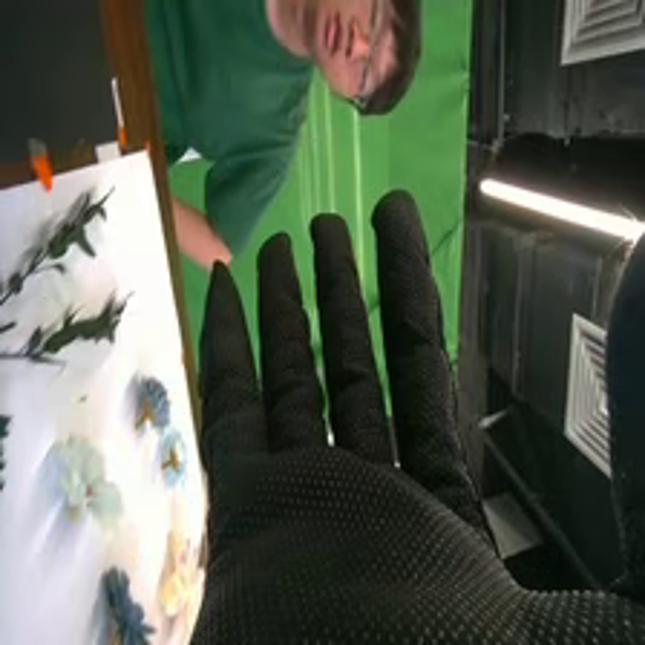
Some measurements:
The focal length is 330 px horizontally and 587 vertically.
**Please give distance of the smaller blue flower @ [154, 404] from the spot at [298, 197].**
39.6 inches

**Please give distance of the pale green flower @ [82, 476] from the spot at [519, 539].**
118.2 inches

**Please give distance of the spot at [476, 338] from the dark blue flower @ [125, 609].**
104.6 inches

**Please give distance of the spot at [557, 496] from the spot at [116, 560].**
99.5 inches

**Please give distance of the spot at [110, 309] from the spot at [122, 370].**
1.2 inches

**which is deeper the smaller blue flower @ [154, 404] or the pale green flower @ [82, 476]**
The smaller blue flower

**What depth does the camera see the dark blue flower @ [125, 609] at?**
9.0 inches

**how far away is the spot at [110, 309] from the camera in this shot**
10.4 inches

